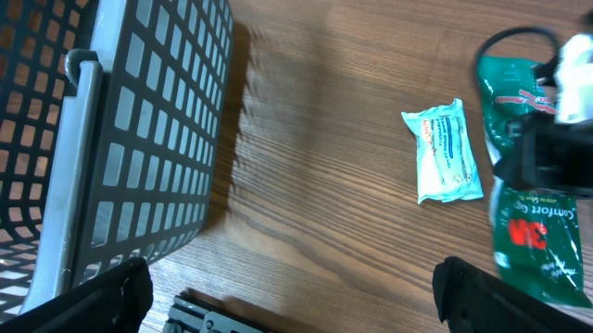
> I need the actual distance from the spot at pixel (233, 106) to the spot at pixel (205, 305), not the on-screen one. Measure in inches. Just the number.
10.8
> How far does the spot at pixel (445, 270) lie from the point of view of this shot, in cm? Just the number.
9.4
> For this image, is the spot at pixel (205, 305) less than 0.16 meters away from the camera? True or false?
False
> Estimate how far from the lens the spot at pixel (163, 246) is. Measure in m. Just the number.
0.276
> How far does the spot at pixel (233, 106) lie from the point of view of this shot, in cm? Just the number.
43.7
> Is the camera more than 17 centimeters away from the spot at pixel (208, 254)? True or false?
True
